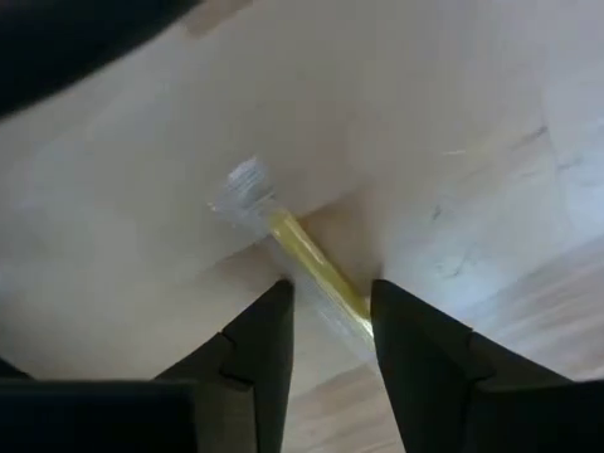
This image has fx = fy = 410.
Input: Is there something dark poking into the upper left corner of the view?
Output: Yes, a dark shape reaches into the upper left corner.
Input: How far is the spot at (x=118, y=107) from the spot at pixel (x=307, y=258)?
Output: It comes to 2 inches.
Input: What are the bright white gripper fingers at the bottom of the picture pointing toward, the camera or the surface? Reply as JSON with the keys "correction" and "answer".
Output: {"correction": "The gripper fingers are black, not bright white.", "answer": "the surface"}
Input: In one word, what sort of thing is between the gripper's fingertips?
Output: Strip
Input: What depth would a depth sensor at the camera report for the spot at pixel (x=307, y=258)?
Output: Maybe 4 inches.
